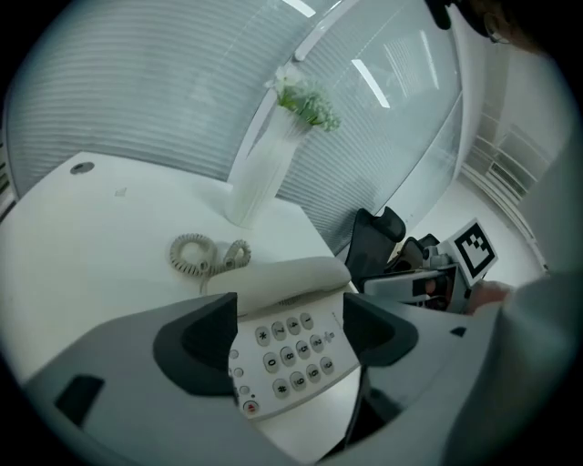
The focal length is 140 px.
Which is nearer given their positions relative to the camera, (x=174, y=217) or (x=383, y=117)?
(x=174, y=217)

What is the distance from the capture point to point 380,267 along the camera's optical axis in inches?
34.25

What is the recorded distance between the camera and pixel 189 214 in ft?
0.70

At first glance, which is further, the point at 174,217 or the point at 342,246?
the point at 342,246

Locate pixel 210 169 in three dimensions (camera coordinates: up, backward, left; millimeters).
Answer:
(186, -358, 243)

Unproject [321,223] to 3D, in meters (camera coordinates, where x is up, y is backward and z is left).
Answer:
(0.045, -0.765, -0.165)

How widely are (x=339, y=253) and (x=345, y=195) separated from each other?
591 mm

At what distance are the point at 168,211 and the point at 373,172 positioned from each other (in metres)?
0.84

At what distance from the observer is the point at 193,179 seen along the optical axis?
0.28 metres

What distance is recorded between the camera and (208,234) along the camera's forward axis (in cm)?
21.1

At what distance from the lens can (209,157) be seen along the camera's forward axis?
33.4cm

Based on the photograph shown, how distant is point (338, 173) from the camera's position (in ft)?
1.84

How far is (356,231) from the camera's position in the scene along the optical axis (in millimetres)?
796

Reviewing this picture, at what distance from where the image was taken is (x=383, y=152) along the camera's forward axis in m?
0.57

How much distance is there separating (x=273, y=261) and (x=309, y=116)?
24.5cm

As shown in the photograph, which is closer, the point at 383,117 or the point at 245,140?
the point at 245,140

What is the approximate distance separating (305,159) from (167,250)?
1.540ft

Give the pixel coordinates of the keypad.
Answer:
[291,341]
